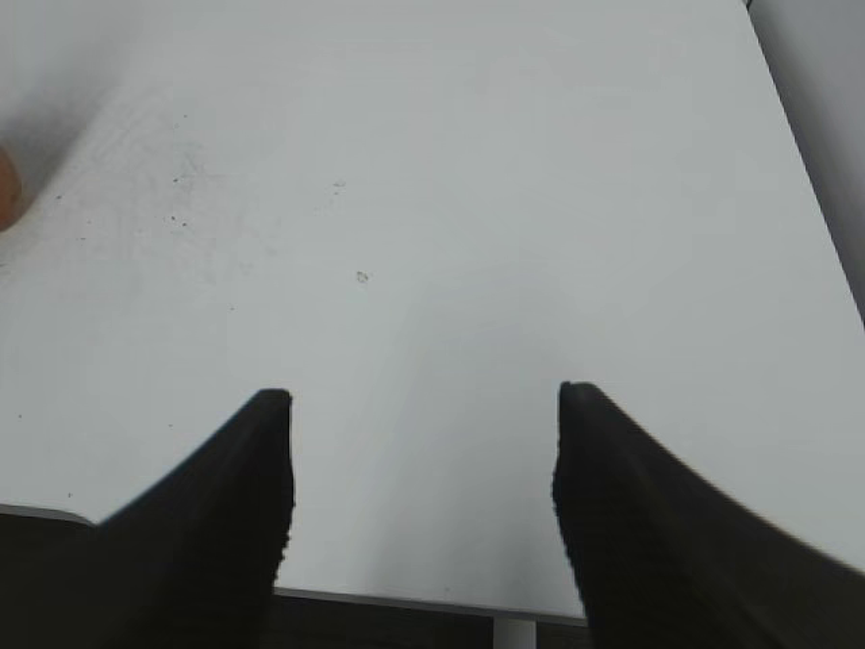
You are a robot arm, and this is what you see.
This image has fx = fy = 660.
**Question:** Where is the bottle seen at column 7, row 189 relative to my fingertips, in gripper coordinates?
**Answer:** 10.1 in left / 1.4 in down / 12.4 in forward

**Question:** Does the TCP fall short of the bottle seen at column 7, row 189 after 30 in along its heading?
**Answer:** No

